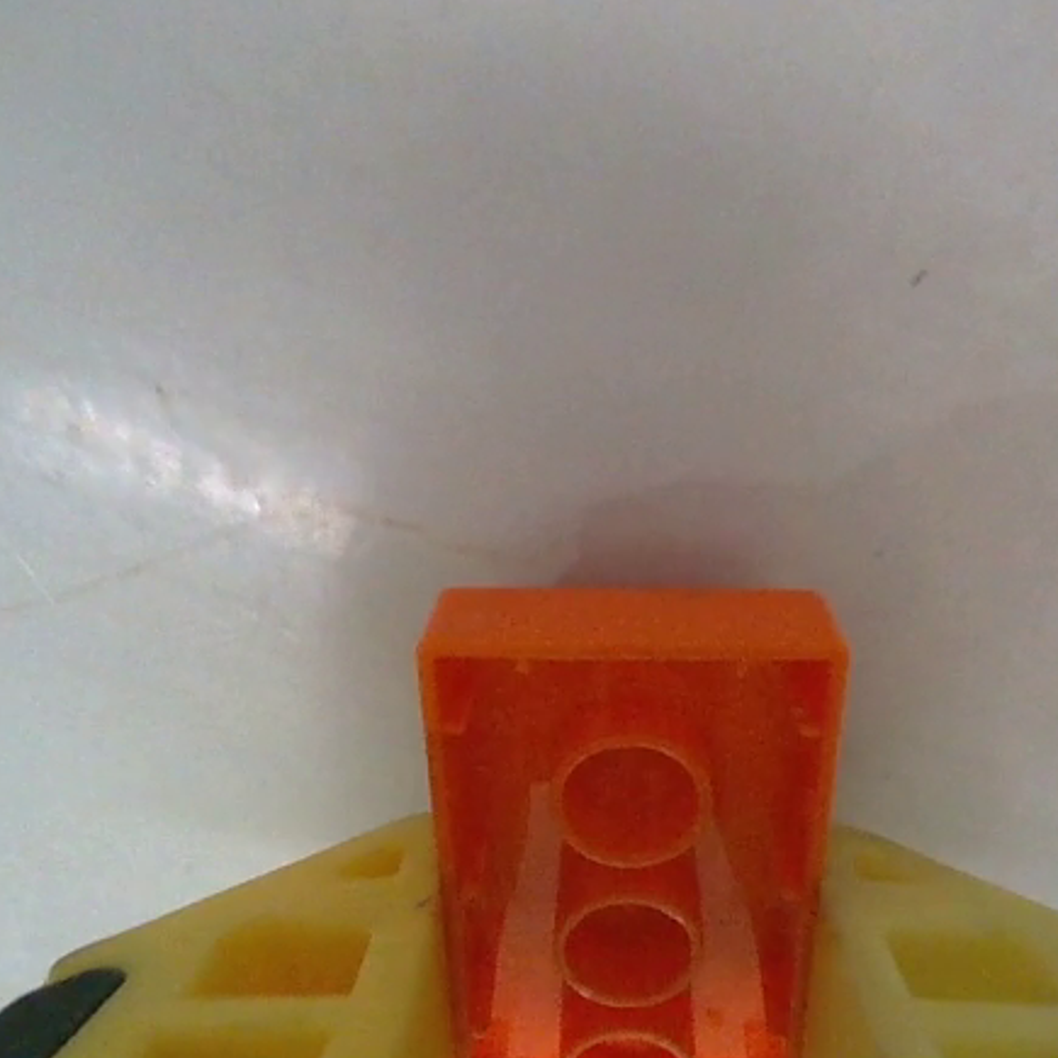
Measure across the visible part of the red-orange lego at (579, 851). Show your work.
Real size ~ 3.0 cm
Edge pixels: (439, 851), (823, 851)
Size in pixels = 823 - 439 = 384 px
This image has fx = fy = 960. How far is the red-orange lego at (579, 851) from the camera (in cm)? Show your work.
Distance = focal length * real size / size in pixels = 960 * 3.0 / 384 = 7.5 cm
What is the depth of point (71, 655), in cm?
9.2
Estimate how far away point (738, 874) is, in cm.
8.0
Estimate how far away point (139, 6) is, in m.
0.072
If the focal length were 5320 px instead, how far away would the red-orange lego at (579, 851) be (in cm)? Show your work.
Distance = focal length * real size / size in pixels = 5320 * 3.0 / 384 = 41.6 cm
